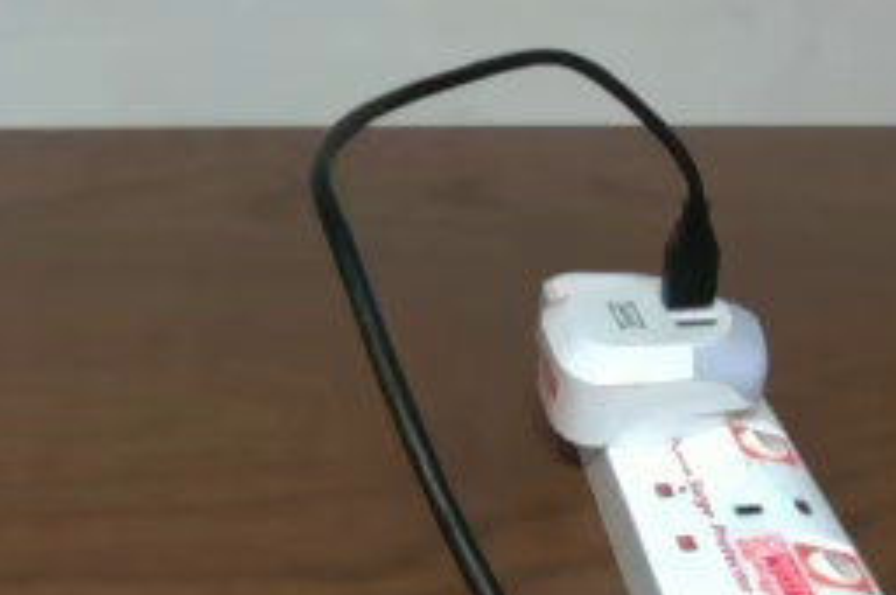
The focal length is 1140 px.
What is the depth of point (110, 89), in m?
0.586
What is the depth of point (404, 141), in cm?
60.2
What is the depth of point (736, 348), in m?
0.350
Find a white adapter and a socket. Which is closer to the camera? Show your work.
White adapter: at (624, 348), depth ~ 34.3 cm
Socket: at (754, 572), depth ~ 30.4 cm
Comparison: 30.4 < 34.3
Closer to the camera: socket
